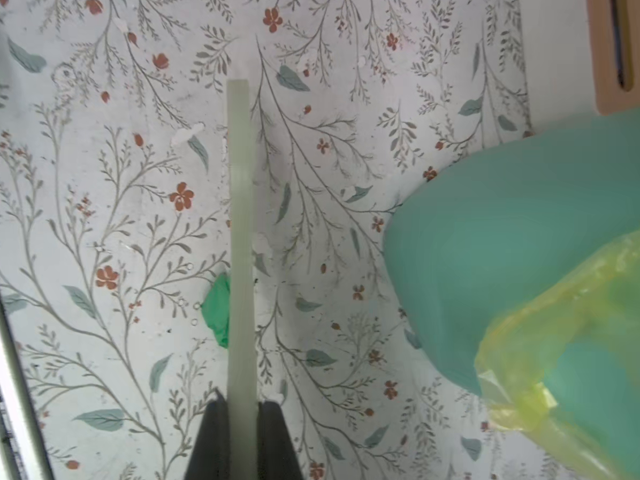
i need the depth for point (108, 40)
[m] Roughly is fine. Point (108, 40) sits about 0.23 m away.
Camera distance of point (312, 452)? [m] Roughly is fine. Point (312, 452) sits about 0.32 m away.
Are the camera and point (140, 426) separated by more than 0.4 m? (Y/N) N.
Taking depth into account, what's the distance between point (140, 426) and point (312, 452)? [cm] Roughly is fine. 15 cm
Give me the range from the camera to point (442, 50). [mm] 398 mm or so.
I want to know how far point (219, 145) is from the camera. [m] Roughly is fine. Roughly 0.28 m.
